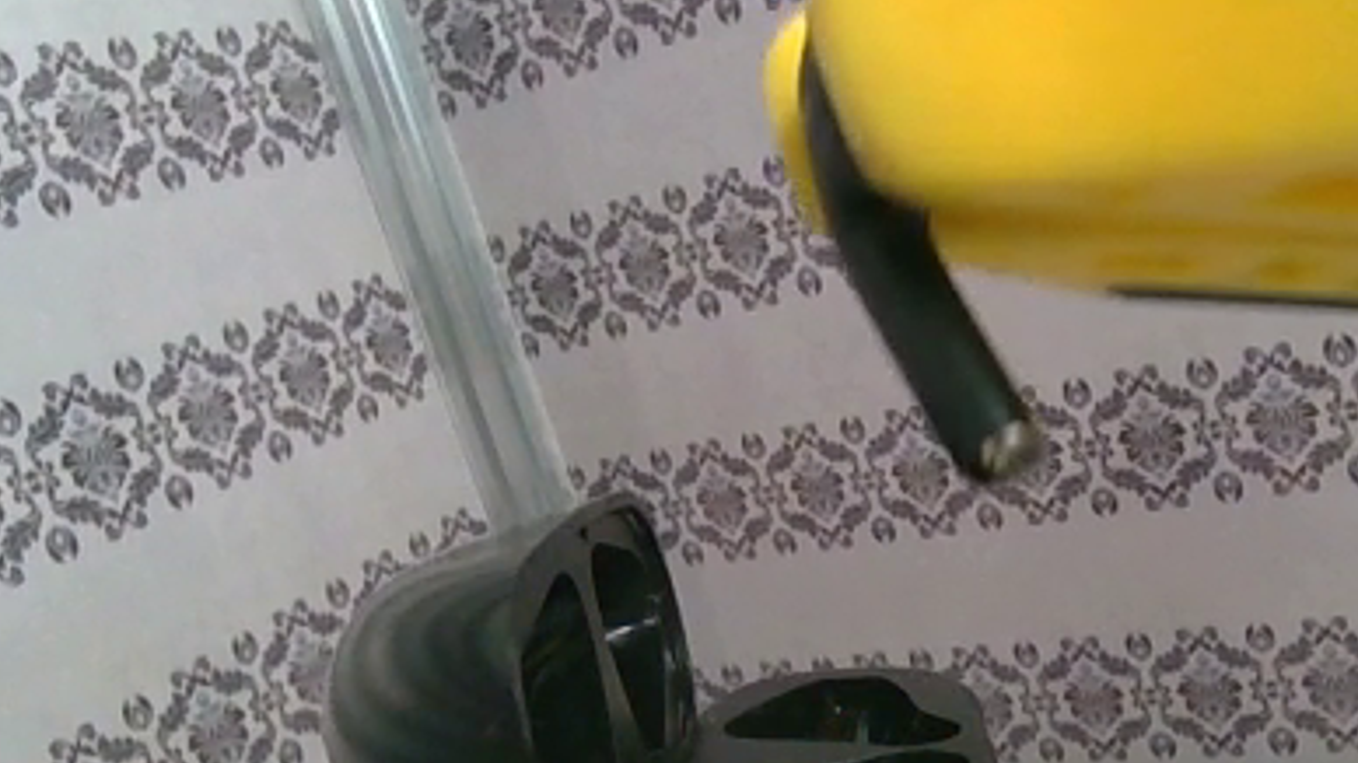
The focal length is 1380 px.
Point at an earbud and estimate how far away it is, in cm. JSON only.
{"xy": [950, 362], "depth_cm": 8.4}
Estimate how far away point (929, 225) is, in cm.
8.5
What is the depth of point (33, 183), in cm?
57.4
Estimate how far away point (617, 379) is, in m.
0.749
